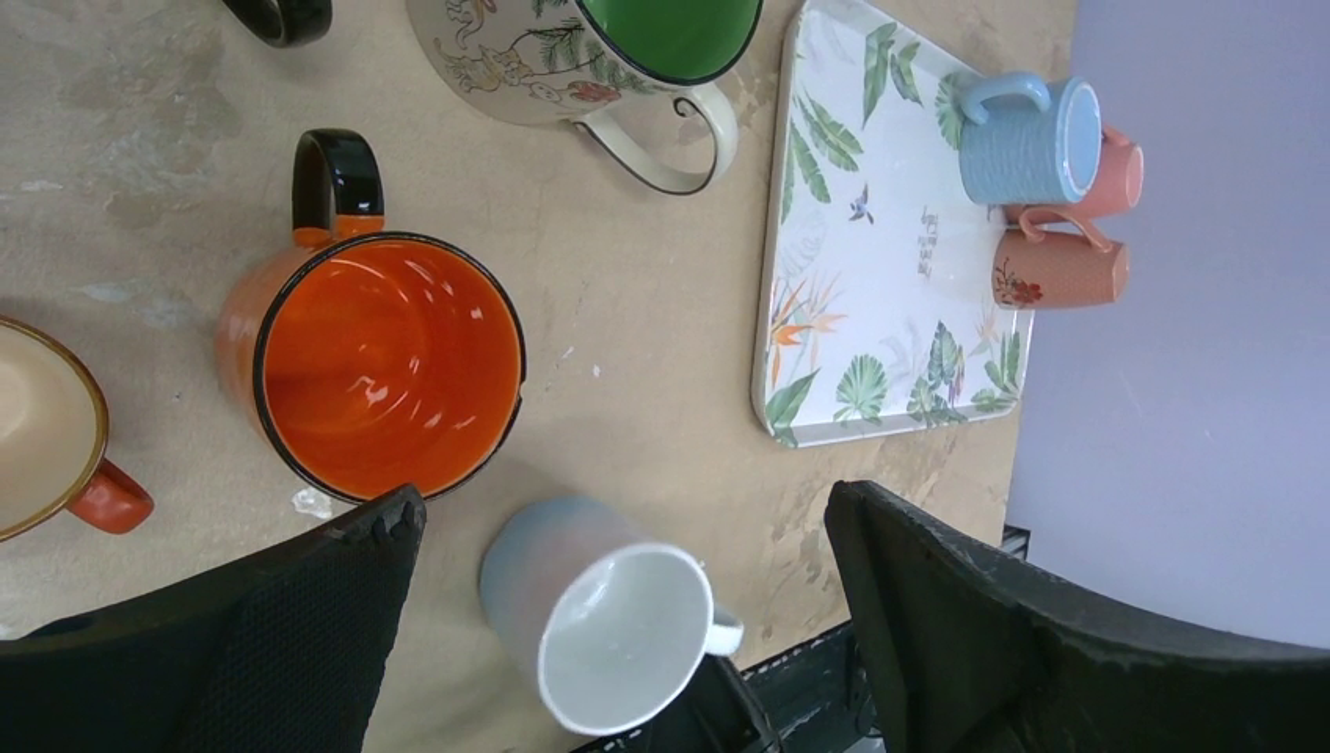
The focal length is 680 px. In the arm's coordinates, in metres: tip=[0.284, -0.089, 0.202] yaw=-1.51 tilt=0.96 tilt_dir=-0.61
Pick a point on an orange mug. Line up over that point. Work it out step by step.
Orange mug: at (372, 352)
Where the gripper would land: (364, 396)
Gap right in the picture ≈ 0.004 m
Gap up in the picture ≈ 0.019 m
Picture right, in the arm's axes = (cos(yaw), sin(yaw)) = (cos(-1.51), sin(-1.51)) = (0.061, -0.998)
Picture up, in the arm's axes = (-sin(yaw), cos(yaw)) = (0.998, 0.061)
Move = gap right · picture right + gap up · picture up = 0.004 · (0.061, -0.998) + 0.019 · (0.998, 0.061) = (0.019, -0.003) m
Target = tip + move = (0.284, -0.089) + (0.019, -0.003) = (0.303, -0.092) m
Length of the move = √(0.019² + (-0.003)²) = 0.019 m
Lined up before moving (within 0.02 m)? 0.019 < 0.02, so yes
